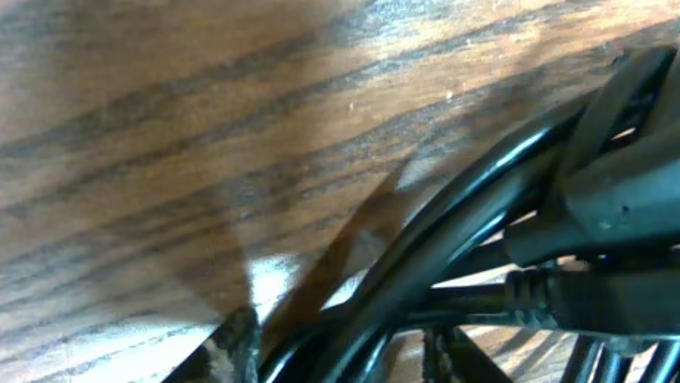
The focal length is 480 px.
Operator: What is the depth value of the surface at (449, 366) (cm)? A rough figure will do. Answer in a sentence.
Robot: It's roughly 7cm from the lens.
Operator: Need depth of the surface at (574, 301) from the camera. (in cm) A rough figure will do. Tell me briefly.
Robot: 7cm, roughly.
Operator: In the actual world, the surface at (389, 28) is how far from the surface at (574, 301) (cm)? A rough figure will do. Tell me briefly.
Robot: Just about 5cm.
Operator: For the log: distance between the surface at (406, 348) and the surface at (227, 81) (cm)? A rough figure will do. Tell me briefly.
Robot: approx 7cm
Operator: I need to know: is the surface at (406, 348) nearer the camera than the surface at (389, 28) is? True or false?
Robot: false
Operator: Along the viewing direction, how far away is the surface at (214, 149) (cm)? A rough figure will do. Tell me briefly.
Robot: 8cm from the camera.
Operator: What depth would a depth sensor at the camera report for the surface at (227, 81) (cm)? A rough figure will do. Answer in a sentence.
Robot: It's 8cm away.
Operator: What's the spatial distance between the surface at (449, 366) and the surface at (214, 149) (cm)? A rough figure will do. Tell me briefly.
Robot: Best guess: 5cm.
